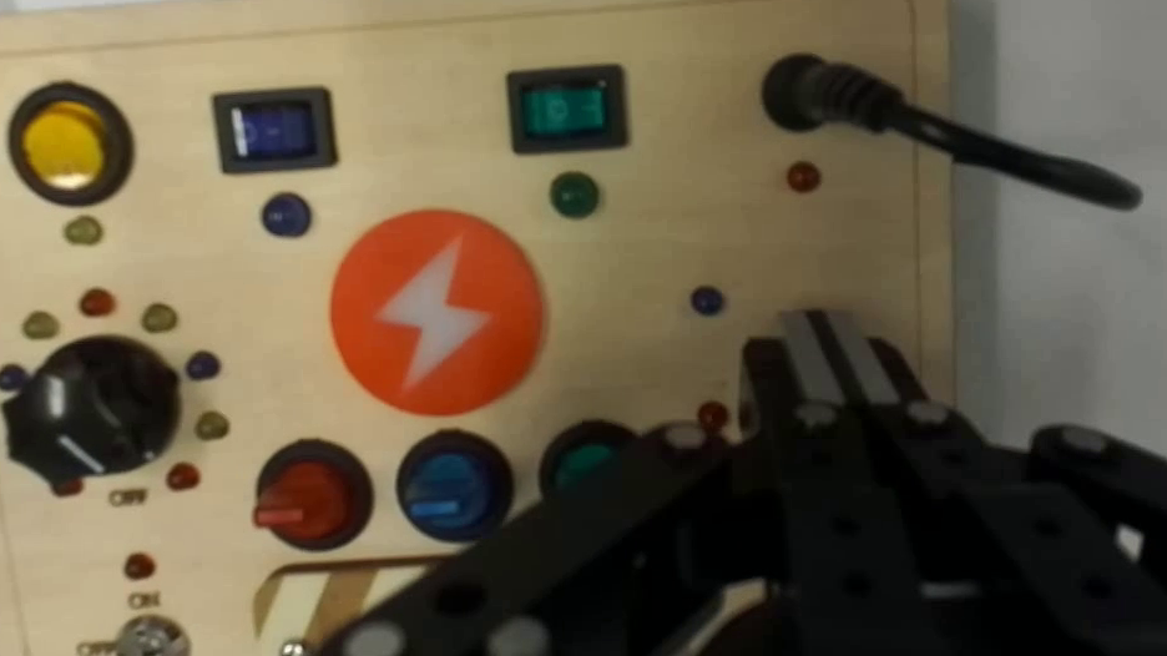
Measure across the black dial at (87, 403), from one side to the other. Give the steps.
Physical size: about 2.7 cm
Opposite edges: (66, 347), (114, 474)
Size in the image = sqrt((114 - 66)^2 + (474 - 347)^2) = 136 px
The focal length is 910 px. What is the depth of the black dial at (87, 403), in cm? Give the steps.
Depth = focal length * physical size / size in the image = 910 * 2.7 / 136 = 18.1 cm
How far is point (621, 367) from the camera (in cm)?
18.1
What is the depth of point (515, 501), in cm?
18.7
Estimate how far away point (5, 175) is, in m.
0.180
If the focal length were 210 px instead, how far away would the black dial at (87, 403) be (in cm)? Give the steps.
Depth = focal length * physical size / size in the image = 210 * 2.7 / 136 = 4.2 cm
